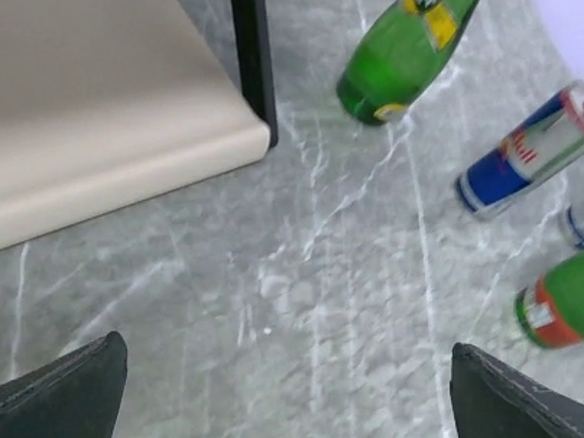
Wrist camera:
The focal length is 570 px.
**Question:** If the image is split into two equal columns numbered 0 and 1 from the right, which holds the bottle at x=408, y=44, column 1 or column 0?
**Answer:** column 0

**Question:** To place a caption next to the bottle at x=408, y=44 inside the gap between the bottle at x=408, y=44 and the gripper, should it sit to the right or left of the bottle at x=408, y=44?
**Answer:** left

